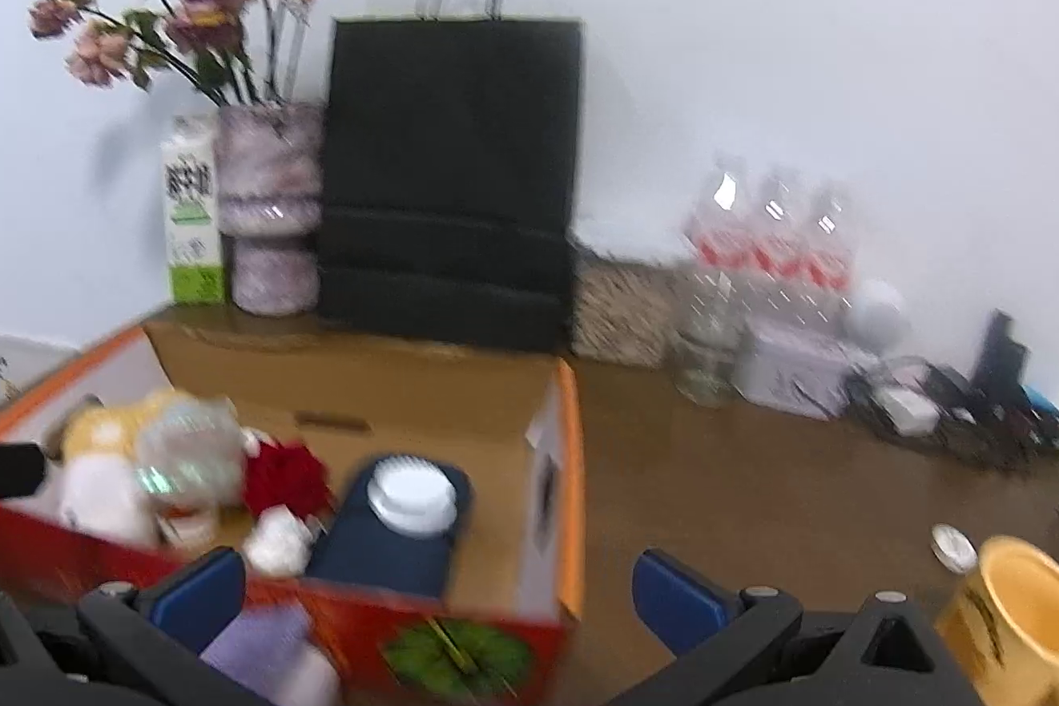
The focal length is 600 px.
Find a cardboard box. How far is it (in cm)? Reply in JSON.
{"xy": [490, 413], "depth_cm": 41.7}
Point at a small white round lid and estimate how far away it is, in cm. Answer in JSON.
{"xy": [410, 493], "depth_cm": 29.8}
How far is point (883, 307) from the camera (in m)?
0.491
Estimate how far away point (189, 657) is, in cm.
6.8
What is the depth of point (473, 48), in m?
0.470
